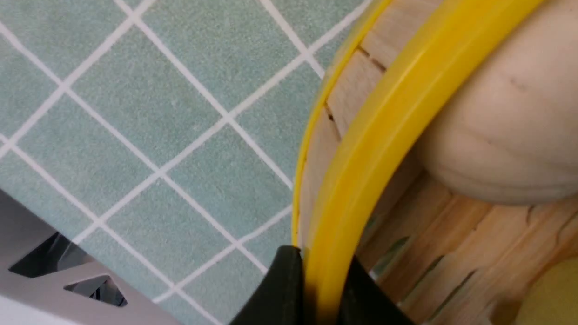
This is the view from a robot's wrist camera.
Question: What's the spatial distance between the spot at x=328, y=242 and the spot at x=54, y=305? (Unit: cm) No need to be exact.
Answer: 27 cm or so.

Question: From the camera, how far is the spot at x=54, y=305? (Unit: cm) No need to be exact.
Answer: About 28 cm from the camera.

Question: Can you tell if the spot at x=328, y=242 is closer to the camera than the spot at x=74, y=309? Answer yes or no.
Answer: yes

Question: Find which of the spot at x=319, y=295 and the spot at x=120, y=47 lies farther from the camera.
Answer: The spot at x=120, y=47 is further.

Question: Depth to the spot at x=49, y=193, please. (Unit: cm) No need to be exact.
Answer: It's about 19 cm away.

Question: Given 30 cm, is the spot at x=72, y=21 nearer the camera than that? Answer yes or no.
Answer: yes

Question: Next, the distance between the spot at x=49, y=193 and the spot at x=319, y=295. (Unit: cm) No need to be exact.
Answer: Straight line: 15 cm.

